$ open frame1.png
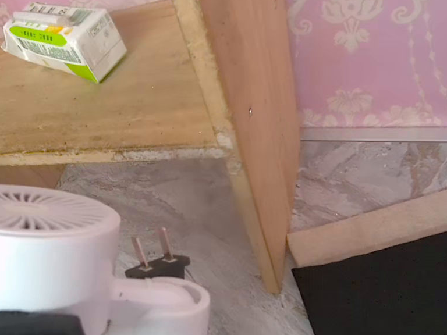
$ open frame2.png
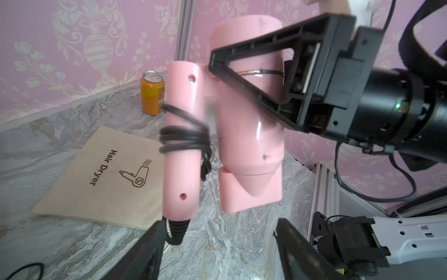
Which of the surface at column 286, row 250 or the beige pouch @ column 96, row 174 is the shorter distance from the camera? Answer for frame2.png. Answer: the surface at column 286, row 250
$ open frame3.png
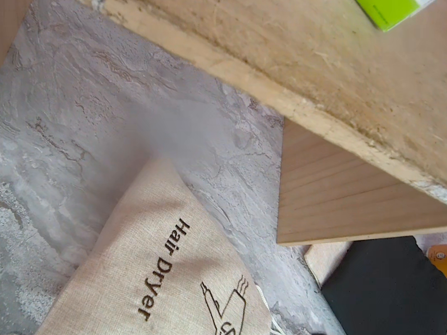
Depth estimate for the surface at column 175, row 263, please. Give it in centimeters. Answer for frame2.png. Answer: roughly 30.0 centimeters
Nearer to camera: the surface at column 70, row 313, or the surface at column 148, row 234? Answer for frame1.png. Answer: the surface at column 70, row 313
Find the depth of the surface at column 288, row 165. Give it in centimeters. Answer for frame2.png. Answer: roughly 56.5 centimeters
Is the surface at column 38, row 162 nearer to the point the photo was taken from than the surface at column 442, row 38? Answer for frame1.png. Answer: yes
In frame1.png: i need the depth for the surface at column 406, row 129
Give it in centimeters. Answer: roughly 52.6 centimeters
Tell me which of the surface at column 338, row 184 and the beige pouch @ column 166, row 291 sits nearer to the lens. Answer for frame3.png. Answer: the beige pouch @ column 166, row 291
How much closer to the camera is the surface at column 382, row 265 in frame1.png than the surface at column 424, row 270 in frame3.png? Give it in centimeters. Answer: 14.5 centimeters
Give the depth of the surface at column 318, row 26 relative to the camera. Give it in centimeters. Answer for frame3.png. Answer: roughly 16.4 centimeters
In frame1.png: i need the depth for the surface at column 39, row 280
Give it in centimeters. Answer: roughly 10.1 centimeters
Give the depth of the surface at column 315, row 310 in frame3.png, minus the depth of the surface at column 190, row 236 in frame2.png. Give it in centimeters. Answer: 6.9 centimeters
